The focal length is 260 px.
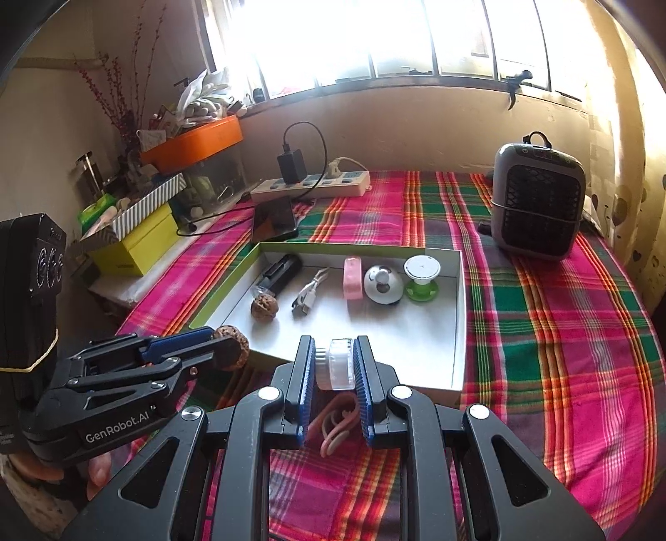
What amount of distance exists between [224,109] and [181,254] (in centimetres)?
37.4

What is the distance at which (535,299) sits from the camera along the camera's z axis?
0.665 feet

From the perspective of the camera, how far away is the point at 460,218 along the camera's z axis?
13.43 inches

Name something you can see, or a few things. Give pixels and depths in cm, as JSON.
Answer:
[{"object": "small white ridged roller", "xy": [339, 363], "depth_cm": 11.3}]

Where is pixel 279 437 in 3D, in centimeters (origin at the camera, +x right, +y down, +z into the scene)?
(-1.5, 4.7, 6.5)

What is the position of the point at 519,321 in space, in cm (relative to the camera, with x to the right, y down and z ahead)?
(17.8, 4.0, 19.2)

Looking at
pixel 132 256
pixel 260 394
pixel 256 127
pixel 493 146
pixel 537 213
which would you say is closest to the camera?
pixel 260 394

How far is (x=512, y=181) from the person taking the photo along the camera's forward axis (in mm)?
208

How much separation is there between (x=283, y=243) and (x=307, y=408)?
0.247m

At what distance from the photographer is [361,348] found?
4.25 inches

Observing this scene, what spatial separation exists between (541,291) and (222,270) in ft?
1.365

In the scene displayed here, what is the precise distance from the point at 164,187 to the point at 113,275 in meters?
0.266

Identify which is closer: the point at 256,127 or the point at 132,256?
the point at 132,256

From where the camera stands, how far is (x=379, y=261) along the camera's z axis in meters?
0.273

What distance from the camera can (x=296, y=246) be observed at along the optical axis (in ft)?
0.988

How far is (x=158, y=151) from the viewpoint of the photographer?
46.6cm

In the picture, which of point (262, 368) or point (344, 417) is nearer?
point (344, 417)

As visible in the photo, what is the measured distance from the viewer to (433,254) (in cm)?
24.2
